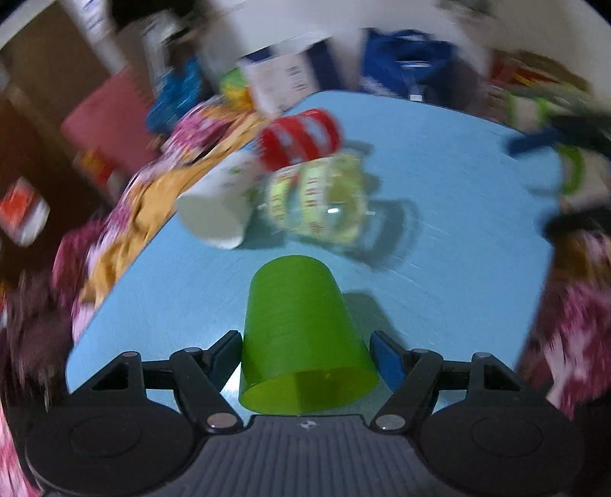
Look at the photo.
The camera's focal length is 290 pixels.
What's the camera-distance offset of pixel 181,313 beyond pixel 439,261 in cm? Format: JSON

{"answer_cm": 4.6}

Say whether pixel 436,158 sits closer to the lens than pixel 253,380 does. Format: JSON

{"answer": false}

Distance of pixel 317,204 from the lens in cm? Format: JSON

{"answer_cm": 18.9}

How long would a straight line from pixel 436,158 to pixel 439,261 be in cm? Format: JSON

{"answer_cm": 12.6}

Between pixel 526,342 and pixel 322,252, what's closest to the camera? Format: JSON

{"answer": "pixel 526,342"}

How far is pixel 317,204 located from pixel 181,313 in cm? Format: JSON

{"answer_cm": 15.9}

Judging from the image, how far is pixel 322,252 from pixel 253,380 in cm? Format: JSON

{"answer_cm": 13.4}

